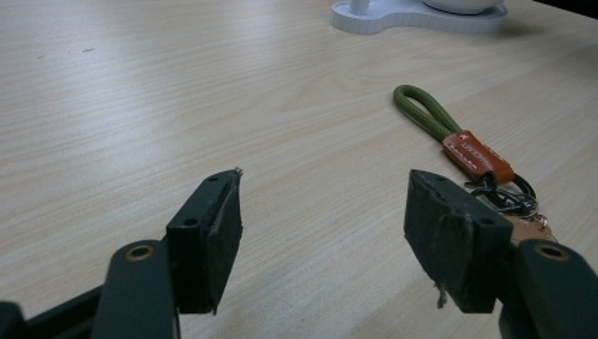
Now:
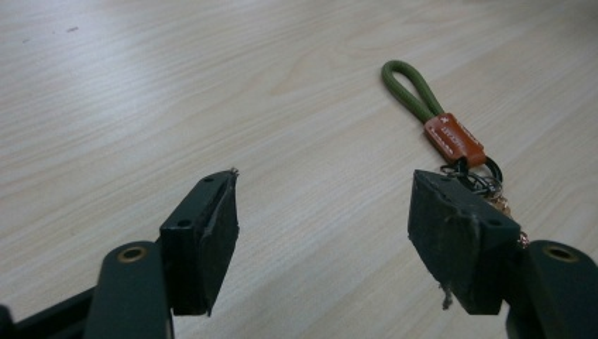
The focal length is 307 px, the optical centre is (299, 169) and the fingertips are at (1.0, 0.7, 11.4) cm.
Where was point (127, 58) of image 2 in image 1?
[136, 75]
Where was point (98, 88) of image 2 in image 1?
[102, 98]
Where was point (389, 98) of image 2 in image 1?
[403, 118]
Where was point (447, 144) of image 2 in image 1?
[469, 160]
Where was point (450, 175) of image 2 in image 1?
[476, 191]
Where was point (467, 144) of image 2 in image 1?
[491, 160]
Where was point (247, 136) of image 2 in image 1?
[254, 146]
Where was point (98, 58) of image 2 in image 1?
[107, 74]
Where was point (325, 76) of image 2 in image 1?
[335, 97]
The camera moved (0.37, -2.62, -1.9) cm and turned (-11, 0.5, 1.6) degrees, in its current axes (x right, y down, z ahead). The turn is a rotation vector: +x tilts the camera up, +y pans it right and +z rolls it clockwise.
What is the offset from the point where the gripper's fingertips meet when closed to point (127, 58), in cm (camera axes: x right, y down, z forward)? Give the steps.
Match in image 1: (136, 75)
Lens distortion: small
Corrected for the turn = (136, 75) rotated by (11, -0.5, -1.6) degrees = (115, 10)
Parallax in y = 10 - 58 = -48 px
Pixels from centre = 10 - 169 = -159 px
Depth = (focal length * move down - pixels from centre * move ahead) / parallax = (307 * (-2.62) - (-159) * (-1.9)) / (-48) = (-804.34 - 302.1) / (-48) = -1106.44 / (-48) = 23.1 cm
Right of the camera = (x - centre x) * depth / focal length = (127 - 299) * 23.1 / 307 = -12.9 cm
Down from the camera = (y - centre y) * depth / focal length = (58 - 169) * 23.1 / 307 = -8.4 cm
Offset = (right, down, depth) - fingertips = (-12.9, -8.4, 23.1) - (1.0, 0.7, 11.4) = (-13.9, -9.1, 11.7) cm
Would the fingertips close on that exact spot? no
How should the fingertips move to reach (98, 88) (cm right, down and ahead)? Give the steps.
Match in image 1: (102, 98)
Lens distortion: small
Corrected for the turn = (102, 98) rotated by (11, -0.5, -1.6) degrees = (82, 38)
Parallax in y = 38 - 88 = -50 px
Pixels from centre = 38 - 169 = -131 px
Depth = (focal length * move down - pixels from centre * move ahead) / parallax = (307 * (-2.62) - (-131) * (-1.9)) / (-50) = (-804.34 - 248.9) / (-50) = -1053.24 / (-50) = 21.1 cm
Right of the camera ~ -14.0 cm
Down from the camera ~ -5.6 cm
Offset = (right, down, depth) - fingertips = (-14.0, -5.6, 21.1) - (1.0, 0.7, 11.4) = (-15.0, -6.3, 9.7) cm
Would the fingertips close on that exact spot? no
